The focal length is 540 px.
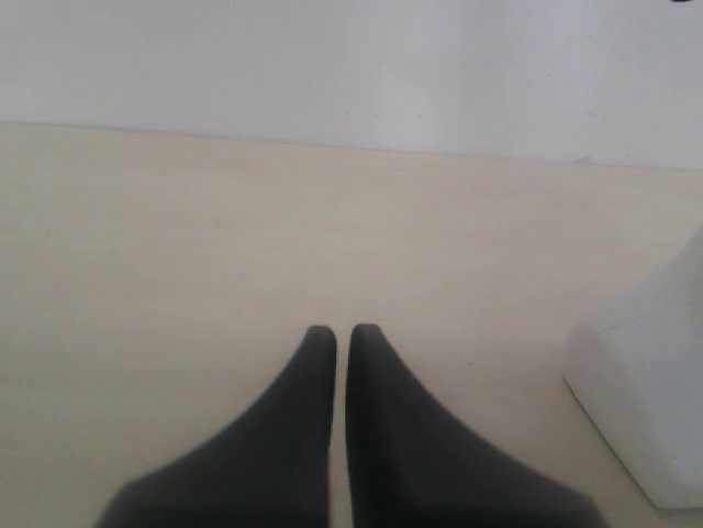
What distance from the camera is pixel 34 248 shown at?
17.69 inches

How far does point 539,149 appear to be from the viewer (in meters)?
0.694

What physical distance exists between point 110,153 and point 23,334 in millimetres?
292

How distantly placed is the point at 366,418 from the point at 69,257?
16.74 inches

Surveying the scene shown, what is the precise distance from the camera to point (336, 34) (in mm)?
602

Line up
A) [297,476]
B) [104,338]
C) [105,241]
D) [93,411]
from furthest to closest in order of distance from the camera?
[105,241] → [104,338] → [93,411] → [297,476]

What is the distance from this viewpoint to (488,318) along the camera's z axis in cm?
42.6

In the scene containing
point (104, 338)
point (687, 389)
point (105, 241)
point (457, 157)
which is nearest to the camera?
point (687, 389)

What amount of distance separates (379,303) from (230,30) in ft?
1.175

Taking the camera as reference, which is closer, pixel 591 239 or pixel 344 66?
pixel 591 239

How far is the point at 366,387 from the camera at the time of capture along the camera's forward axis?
0.088 m

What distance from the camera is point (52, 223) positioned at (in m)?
0.481

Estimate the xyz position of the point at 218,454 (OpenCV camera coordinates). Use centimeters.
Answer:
(-1.6, 2.6, 6.5)

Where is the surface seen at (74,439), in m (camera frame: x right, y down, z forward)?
(-0.154, 0.112, 0.305)

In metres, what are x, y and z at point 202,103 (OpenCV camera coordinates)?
(-0.173, -0.160, 0.640)

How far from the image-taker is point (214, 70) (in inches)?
24.35

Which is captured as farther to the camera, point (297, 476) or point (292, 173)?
point (292, 173)

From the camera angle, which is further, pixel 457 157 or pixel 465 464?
pixel 457 157

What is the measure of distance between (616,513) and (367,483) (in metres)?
0.284

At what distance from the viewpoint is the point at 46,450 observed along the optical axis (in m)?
0.298

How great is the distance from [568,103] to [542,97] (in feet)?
0.116

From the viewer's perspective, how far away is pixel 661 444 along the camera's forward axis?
0.284 m

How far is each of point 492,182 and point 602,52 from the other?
192mm
